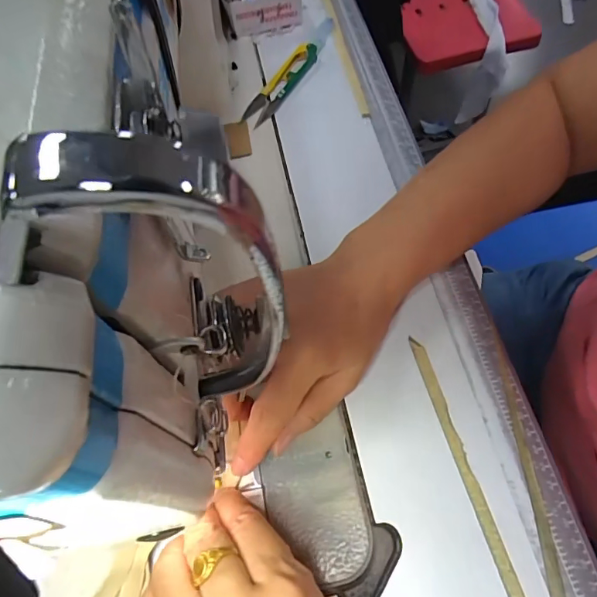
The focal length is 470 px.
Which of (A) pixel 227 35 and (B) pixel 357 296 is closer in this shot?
(B) pixel 357 296

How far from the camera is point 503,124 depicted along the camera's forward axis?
304 mm

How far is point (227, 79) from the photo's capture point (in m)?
0.406

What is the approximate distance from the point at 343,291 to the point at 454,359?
8.8 centimetres

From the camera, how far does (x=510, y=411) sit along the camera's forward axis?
0.910 ft

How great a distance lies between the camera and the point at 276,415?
0.802ft

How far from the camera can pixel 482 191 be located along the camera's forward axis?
312 mm

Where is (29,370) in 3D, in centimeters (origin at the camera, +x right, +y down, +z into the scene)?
(-3.8, 1.0, 6.9)

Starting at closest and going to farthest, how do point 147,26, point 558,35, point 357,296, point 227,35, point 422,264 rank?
point 147,26 → point 357,296 → point 422,264 → point 227,35 → point 558,35

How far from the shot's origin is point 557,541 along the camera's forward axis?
0.244 meters

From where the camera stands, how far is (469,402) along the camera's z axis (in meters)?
0.278

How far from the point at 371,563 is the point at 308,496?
0.153 ft

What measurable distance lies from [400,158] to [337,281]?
0.159 metres

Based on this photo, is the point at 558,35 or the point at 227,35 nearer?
the point at 227,35

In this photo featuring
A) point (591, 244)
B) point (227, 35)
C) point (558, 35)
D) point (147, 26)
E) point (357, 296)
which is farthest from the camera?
point (558, 35)

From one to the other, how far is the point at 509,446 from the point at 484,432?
0.049ft

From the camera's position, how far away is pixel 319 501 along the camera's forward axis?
0.855ft

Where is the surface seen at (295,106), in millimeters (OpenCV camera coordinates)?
(0, -155, 378)

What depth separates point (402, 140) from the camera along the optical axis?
38.3 centimetres

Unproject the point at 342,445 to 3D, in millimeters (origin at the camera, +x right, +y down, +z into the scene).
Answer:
(27, 85, 272)

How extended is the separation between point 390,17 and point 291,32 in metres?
0.403

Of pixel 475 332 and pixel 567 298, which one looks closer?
pixel 475 332

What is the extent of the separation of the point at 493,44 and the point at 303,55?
1.994 ft
